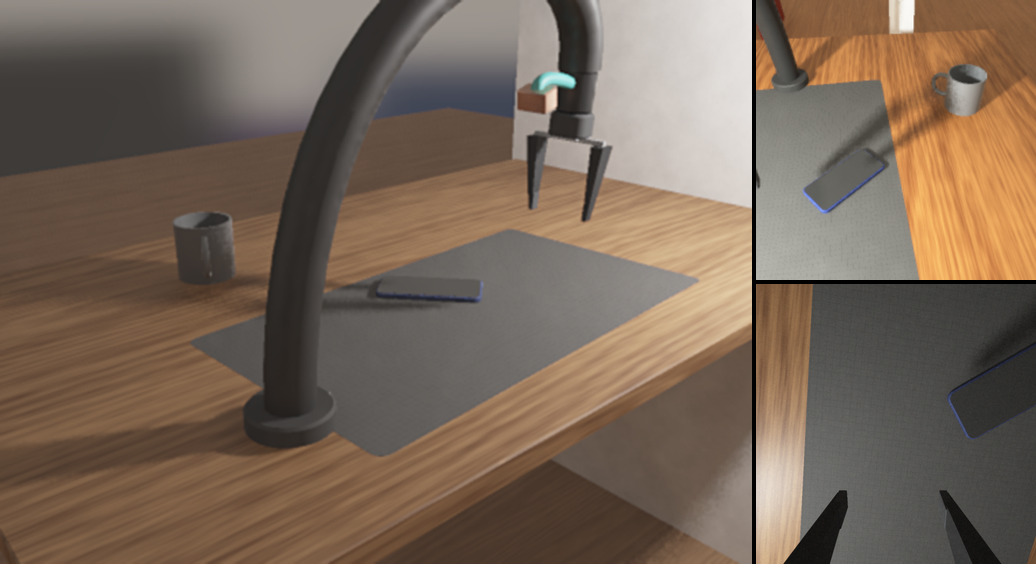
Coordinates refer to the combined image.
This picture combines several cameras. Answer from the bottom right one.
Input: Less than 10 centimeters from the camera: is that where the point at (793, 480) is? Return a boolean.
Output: false
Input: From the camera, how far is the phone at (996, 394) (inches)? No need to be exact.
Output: about 10 inches
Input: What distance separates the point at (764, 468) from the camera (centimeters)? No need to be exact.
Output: about 27 centimeters
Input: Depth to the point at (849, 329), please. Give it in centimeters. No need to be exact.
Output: about 24 centimeters
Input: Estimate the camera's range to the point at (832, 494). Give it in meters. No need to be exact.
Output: about 0.28 meters
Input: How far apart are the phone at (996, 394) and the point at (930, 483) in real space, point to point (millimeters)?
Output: about 141 millimeters
